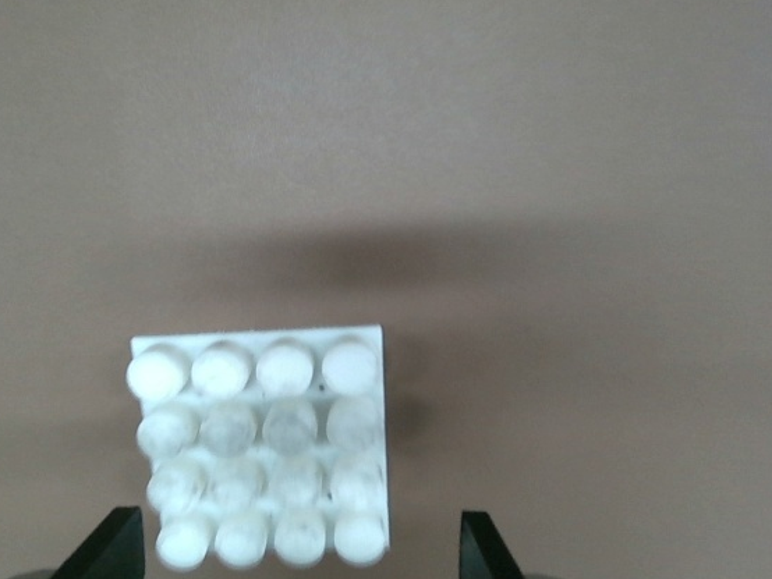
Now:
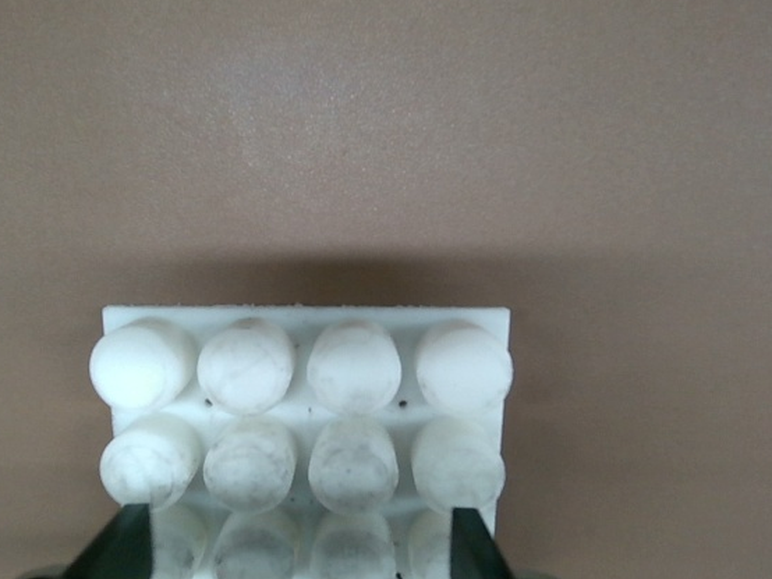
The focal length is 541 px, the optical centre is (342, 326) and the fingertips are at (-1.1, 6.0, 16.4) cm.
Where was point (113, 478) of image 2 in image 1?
[146, 441]
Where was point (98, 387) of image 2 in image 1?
[132, 388]
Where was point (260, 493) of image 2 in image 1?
[233, 446]
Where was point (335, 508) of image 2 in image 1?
[279, 453]
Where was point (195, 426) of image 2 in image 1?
[193, 407]
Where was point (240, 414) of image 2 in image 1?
[218, 399]
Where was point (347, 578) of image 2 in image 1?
[291, 496]
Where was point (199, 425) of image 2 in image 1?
[196, 406]
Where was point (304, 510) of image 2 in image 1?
[264, 456]
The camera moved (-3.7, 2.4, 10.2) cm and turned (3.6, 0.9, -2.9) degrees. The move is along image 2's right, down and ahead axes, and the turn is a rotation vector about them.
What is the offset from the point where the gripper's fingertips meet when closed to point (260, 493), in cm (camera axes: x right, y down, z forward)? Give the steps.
In image 1: (233, 446)
Lens distortion: small
Without the rotation = (233, 446) rotated by (-3.6, -0.9, 2.9) degrees = (215, 477)
Parallax in x = 215 - 260 = -45 px
Pixels from centre = 215 - 342 = -127 px
Depth = (focal length * move right - pixels from centre * move ahead) / parallax = (541 * (-3.7) - (-127) * 10.2) / (-45) = (-2001.7 - (-1295.4)) / (-45) = -706.3 / (-45) = 15.7 cm
Right of the camera = (x - centre x) * depth / focal length = (260 - 342) * 15.7 / 541 = -2.4 cm
Down from the camera = (y - centre y) * depth / focal length = (493 - 326) * 15.7 / 541 = 4.8 cm
Offset = (right, down, depth) - fingertips = (-2.4, 4.8, 15.7) - (-1.1, 6.0, 16.4) = (-1.3, -1.2, -0.7) cm
If I closed now, would that point be between the fingertips? maybe
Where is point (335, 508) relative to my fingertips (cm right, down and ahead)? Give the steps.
In image 1: (279, 453)
Lens distortion: small
Without the rotation = (279, 453) rotated by (-3.6, -0.9, 2.9) degrees = (262, 486)
Parallax in x = 262 - 335 = -73 px
Pixels from centre = 262 - 342 = -80 px
Depth = (focal length * move right - pixels from centre * move ahead) / parallax = (541 * (-3.7) - (-80) * 10.2) / (-73) = (-2001.7 - (-816)) / (-73) = -1185.7 / (-73) = 16.2 cm
Right of the camera = (x - centre x) * depth / focal length = (335 - 342) * 16.2 / 541 = -0.2 cm
Down from the camera = (y - centre y) * depth / focal length = (508 - 326) * 16.2 / 541 = 5.4 cm
Offset = (right, down, depth) - fingertips = (-0.2, 5.4, 16.2) - (-1.1, 6.0, 16.4) = (0.9, -0.6, -0.2) cm
If I closed now, would that point be between the fingertips? yes
